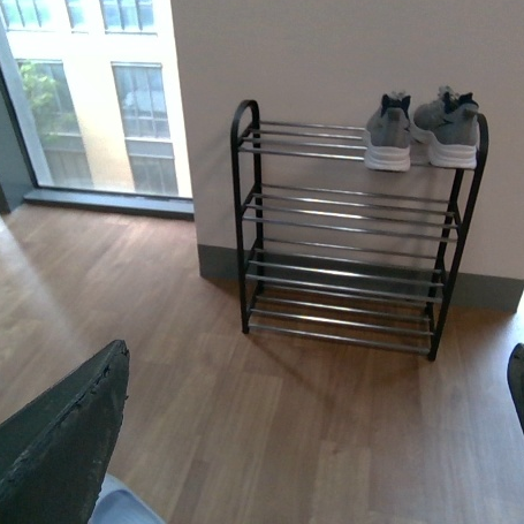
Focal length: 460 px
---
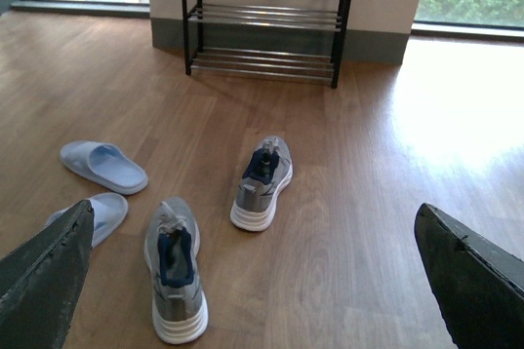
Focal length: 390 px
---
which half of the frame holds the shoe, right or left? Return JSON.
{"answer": "left"}
